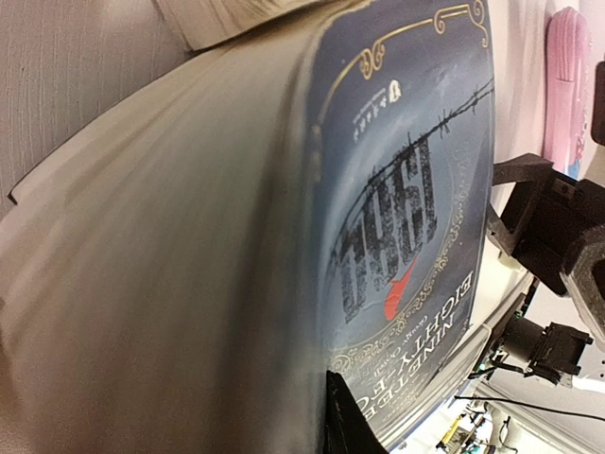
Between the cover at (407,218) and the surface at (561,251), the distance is 150 mm.
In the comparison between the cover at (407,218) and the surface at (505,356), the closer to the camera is the cover at (407,218).
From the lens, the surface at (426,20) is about 61 mm away.
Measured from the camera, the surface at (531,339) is 361 mm away.
